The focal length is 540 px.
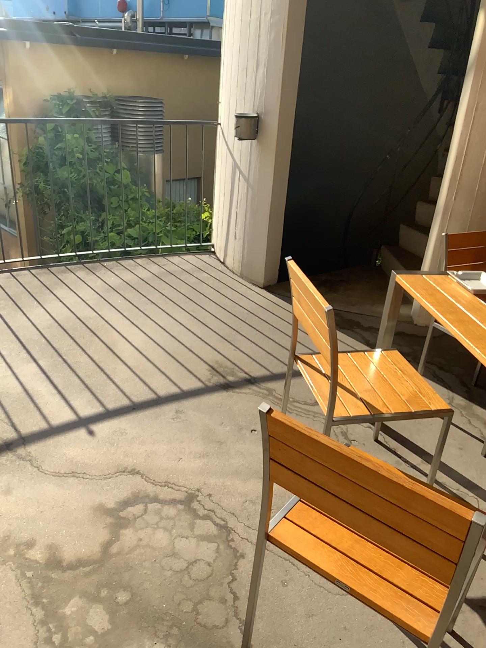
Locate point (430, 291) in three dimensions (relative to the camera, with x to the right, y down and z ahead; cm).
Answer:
(72, -12, 209)

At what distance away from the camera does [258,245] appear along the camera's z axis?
3848 mm

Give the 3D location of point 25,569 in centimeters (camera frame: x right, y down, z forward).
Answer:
(-68, 77, 168)

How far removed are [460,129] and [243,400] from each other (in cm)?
195

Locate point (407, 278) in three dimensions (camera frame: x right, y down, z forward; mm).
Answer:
(658, -176, 2180)

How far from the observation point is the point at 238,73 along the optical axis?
368 cm

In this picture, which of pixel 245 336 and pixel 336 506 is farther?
pixel 245 336

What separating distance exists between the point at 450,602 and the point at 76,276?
11.1ft

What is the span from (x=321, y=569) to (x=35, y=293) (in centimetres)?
289

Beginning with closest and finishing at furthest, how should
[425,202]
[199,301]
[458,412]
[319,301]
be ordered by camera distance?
[319,301] → [458,412] → [199,301] → [425,202]

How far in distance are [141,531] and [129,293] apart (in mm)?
2052

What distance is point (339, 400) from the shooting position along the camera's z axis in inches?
74.2

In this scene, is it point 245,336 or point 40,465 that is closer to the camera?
point 40,465

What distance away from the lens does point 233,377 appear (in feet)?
9.22

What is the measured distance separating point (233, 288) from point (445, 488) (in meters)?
2.16

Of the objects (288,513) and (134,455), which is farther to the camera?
(134,455)

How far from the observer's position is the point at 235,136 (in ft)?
12.7

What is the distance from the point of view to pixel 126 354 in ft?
9.62

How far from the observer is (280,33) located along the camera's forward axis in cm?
329

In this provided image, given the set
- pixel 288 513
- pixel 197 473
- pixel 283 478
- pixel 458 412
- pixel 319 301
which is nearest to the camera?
pixel 283 478

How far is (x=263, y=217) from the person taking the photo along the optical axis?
147 inches

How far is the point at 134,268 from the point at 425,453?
257cm

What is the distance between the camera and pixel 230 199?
4.12 m
